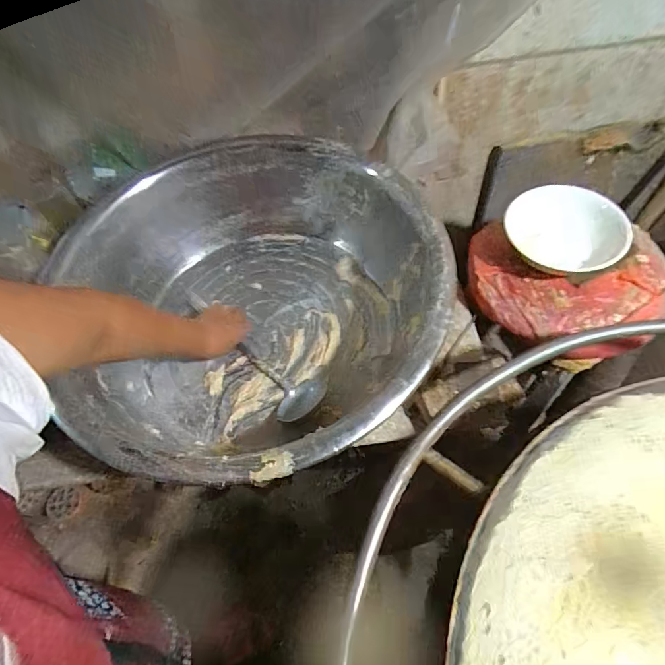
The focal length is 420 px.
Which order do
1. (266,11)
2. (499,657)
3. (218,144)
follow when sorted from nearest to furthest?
(499,657), (266,11), (218,144)

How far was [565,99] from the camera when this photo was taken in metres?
0.832

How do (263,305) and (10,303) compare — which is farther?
(263,305)

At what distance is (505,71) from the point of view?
2.530 ft

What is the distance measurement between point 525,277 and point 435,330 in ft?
0.917

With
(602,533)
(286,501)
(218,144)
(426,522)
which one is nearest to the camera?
(602,533)

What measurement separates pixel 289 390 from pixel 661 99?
0.929m

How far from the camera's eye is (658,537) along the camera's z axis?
1.264ft

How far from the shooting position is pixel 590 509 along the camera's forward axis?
1.322ft

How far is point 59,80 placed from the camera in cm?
73.1

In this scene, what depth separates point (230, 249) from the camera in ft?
2.914

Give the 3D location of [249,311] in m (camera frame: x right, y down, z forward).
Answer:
(-0.157, -0.039, 0.802)

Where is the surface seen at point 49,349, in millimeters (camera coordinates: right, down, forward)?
(-263, 16, 392)

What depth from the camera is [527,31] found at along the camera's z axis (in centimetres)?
71.0

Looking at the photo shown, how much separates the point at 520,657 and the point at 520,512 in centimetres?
11.5

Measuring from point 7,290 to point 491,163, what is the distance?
885mm

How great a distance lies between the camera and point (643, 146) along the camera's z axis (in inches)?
34.85

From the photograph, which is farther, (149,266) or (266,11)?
(149,266)

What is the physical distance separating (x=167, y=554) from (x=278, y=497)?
0.348 m

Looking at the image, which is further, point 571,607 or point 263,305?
point 263,305

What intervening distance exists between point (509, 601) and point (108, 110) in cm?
91.6

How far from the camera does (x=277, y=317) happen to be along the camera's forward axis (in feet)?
2.595

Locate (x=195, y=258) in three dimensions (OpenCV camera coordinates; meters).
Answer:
(-0.283, -0.152, 0.871)
